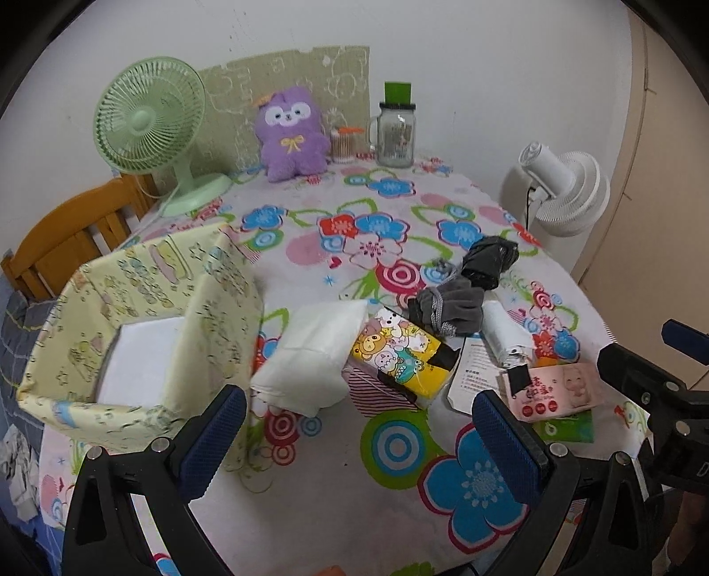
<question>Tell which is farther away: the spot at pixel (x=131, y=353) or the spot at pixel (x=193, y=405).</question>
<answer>The spot at pixel (x=131, y=353)</answer>
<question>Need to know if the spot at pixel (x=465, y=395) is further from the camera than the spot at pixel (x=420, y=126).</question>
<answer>No</answer>
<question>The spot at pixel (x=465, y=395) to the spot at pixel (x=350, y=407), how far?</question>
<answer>Approximately 8.3 centimetres</answer>
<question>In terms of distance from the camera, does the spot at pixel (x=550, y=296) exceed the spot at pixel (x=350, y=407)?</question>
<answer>Yes</answer>
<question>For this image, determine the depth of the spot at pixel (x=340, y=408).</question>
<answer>Approximately 18.5 centimetres</answer>
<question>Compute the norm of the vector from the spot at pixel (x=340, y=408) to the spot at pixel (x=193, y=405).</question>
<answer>Approximately 10.7 centimetres</answer>
